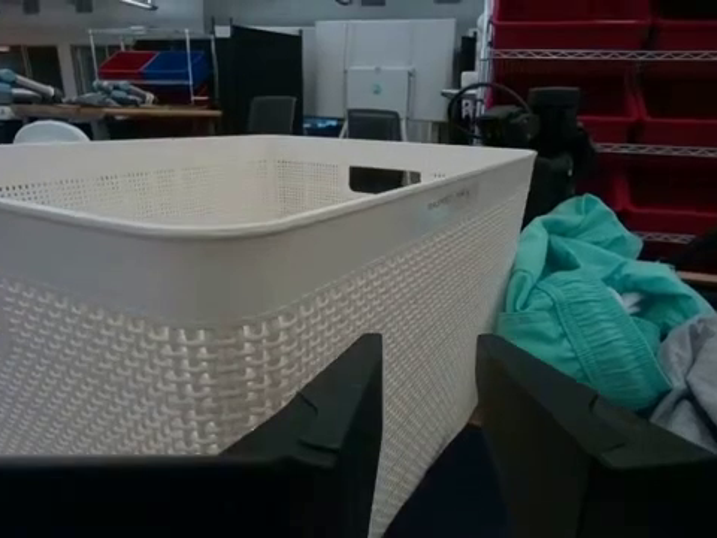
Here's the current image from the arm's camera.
In three-dimensional space, how far apart are the point at (426, 118) and the point at (57, 162)? I need it in millimeters.
5134

the point at (556, 97) vs the point at (350, 462), which is further away
point at (556, 97)

Of the point at (426, 118) and the point at (708, 117), which sits deeper in the scene?
point at (426, 118)

Say how far the point at (350, 462) is from the point at (481, 450). I need it in millimeters.
329

Which would the camera see as farther away: the point at (120, 387) or the point at (481, 450)?
point at (481, 450)

what is distance between the point at (708, 117) and the point at (556, 97)
I need it in millimeters.
1895

What's the depth of the point at (57, 162) in this frame? I need it in millimeters.
362

